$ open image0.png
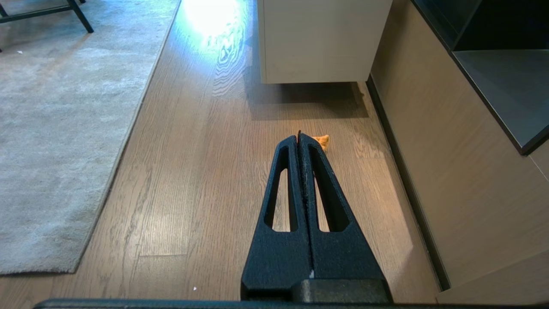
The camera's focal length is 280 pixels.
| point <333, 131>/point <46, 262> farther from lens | point <333, 131> |
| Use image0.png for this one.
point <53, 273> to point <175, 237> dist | 310 millimeters |
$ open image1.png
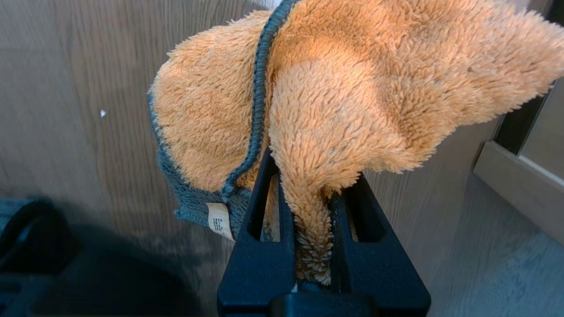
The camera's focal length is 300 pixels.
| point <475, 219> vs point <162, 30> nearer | point <162, 30> |
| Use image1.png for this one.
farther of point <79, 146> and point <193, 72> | point <79, 146> |
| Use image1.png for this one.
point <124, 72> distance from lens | 400 millimeters |
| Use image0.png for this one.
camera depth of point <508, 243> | 485 millimeters |
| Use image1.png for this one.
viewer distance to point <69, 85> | 400 millimeters |
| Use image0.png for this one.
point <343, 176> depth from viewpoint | 871 millimeters |
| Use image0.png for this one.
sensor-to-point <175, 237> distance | 756 millimeters |
